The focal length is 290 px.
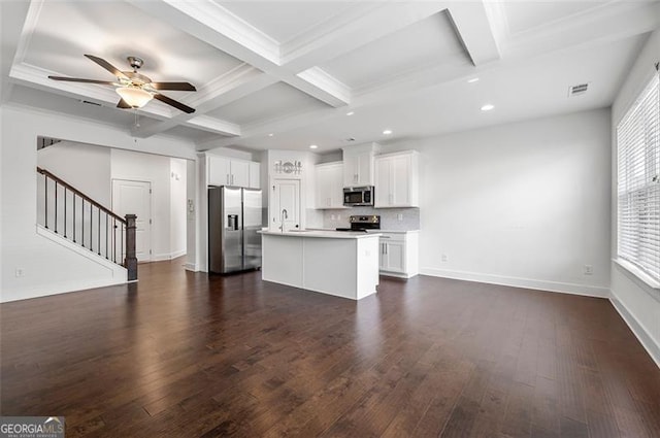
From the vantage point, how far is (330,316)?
3.46 meters

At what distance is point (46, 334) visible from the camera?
2.98m

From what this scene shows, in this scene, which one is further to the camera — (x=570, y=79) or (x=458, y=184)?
(x=458, y=184)

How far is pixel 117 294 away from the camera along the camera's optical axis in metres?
4.52

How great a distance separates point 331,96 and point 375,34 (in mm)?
1346

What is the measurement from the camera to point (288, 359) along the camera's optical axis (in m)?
2.45

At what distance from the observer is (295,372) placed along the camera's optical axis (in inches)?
88.3

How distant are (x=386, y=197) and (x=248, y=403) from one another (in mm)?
4832

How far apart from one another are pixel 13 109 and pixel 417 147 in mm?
6676

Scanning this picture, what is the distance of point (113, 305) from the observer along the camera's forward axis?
12.9 ft

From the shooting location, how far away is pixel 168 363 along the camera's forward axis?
7.86ft

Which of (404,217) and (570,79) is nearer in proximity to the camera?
(570,79)

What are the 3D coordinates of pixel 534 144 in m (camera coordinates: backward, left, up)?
(-4.71, -3.31, 1.20)

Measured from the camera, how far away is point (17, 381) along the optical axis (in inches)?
83.4

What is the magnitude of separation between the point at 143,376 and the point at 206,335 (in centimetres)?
76

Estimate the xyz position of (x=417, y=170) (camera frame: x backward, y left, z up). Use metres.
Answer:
(-5.89, -1.76, 0.98)

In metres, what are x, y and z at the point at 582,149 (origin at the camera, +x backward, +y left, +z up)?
(-4.36, -3.77, 1.03)

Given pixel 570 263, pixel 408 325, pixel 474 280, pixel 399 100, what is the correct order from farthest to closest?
pixel 474 280 → pixel 570 263 → pixel 399 100 → pixel 408 325

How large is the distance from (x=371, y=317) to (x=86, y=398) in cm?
257

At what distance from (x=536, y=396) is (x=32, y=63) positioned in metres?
5.67

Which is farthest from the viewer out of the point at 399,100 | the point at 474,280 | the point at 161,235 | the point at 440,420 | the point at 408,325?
the point at 161,235

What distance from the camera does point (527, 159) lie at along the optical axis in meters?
4.78

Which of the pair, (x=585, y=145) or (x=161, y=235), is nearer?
(x=585, y=145)
